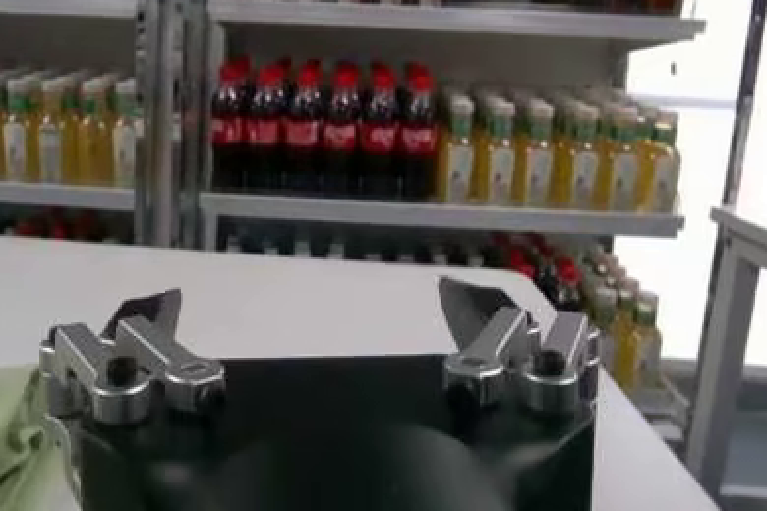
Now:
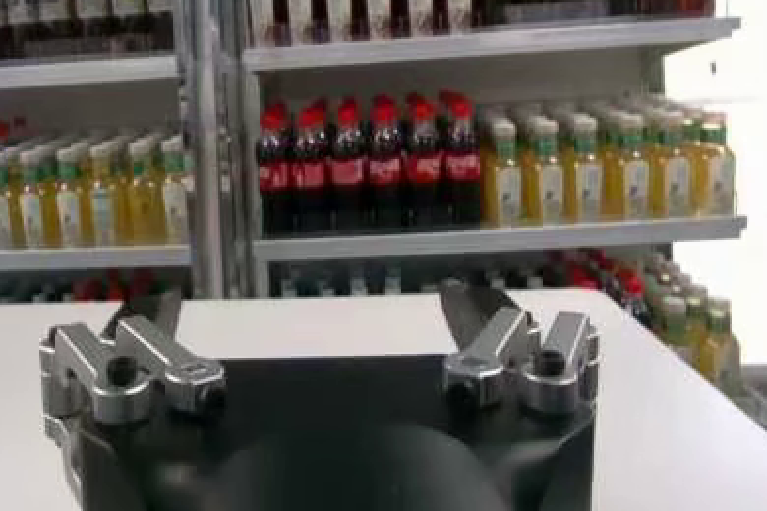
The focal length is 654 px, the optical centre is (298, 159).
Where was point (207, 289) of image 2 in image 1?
[152, 237]
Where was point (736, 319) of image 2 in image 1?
[661, 314]
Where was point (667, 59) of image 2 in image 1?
[632, 56]
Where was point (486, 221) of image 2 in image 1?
[435, 196]
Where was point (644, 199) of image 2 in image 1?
[589, 190]
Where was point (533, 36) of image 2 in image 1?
[502, 16]
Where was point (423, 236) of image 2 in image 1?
[370, 205]
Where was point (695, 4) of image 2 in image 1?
[663, 3]
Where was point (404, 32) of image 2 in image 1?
out of view
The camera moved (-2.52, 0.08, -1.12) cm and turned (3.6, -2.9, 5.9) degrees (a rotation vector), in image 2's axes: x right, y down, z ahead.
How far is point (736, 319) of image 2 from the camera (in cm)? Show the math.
Match in image 1: (661, 314)
Lens distortion: small
Without the rotation = (661, 314) rotated by (-3.6, 2.9, -5.9) degrees = (729, 322)
Shift in x = 729 − 736 = -7 px, too small to triangulate
Estimated depth ≈ 160.5 cm
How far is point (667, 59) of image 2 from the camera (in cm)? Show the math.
Match in image 1: (632, 56)
Lens distortion: small
Without the rotation = (632, 56) rotated by (-3.6, 2.9, -5.9) degrees = (661, 59)
Shift in x = 661 − 667 = -6 px, too small to triangulate
Estimated depth ≈ 143.2 cm
